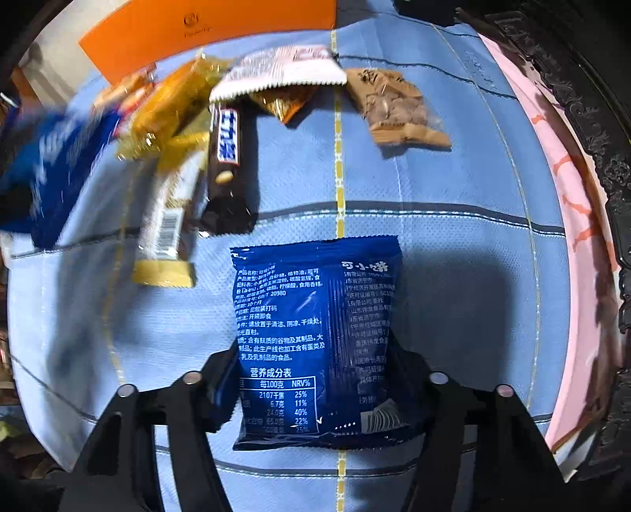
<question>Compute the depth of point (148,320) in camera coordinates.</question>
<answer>Roughly 12.5 cm from the viewpoint.</answer>
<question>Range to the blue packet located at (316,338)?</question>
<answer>That's 9.3 cm.</answer>
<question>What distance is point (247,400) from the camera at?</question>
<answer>Point (247,400) sits about 8.6 cm away.</answer>
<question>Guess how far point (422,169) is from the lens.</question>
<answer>14.0 cm or so.</answer>
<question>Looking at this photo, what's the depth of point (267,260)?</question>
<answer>Roughly 11.1 cm from the viewpoint.</answer>
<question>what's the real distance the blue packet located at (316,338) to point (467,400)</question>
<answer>Close to 6.2 cm.</answer>
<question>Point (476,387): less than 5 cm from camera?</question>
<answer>No.</answer>
